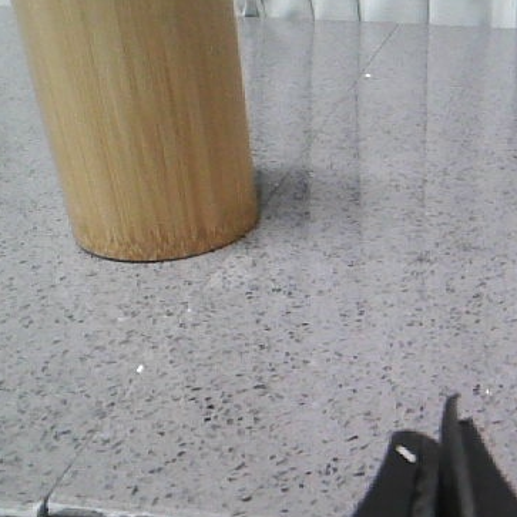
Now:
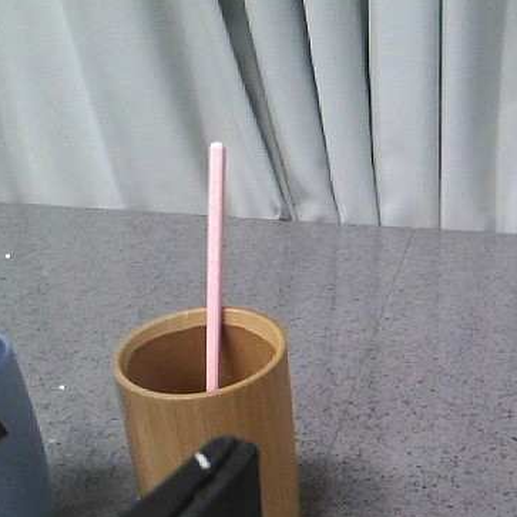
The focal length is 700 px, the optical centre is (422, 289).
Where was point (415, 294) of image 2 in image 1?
[399, 64]
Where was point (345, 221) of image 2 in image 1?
[320, 17]
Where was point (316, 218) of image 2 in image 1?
[288, 14]
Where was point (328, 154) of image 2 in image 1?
out of view
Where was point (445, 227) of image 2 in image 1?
[433, 22]
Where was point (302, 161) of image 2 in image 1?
out of view
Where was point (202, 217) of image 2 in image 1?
hidden
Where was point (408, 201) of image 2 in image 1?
out of view
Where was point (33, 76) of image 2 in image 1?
out of view
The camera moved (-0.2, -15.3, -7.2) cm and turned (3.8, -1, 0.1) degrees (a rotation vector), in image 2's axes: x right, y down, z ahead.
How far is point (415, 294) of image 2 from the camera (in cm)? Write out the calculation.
Same point in image 1: (399, 64)
Lens distortion: small
With the camera's turn undone = (399, 64) rotated by (-3.8, 1, -0.1) degrees = (411, 114)
Disparity in y = 114 - 294 = -180 px
Pixels from centre = 114 - 289 = -175 px
Depth = (focal length · move down - pixels from centre · move ahead) / disparity = (700 · (-15.3) - (-175) · (-7.2)) / (-180) = (-10710 - 1260) / (-180) = -11970 / (-180) = 66.5 cm
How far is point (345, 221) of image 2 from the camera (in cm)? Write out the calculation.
Same point in image 1: (320, 17)
Lens distortion: small
With the camera's turn undone = (320, 17) rotated by (-3.8, 1, -0.1) degrees = (334, 70)
Disparity in y = 70 - 221 = -151 px
Pixels from centre = 70 - 289 = -219 px
Depth = (focal length · move down - pixels from centre · move ahead) / disparity = (700 · (-15.3) - (-219) · (-7.2)) / (-151) = (-10710 - 1576.8) / (-151) = -12286.8 / (-151) = 81.4 cm
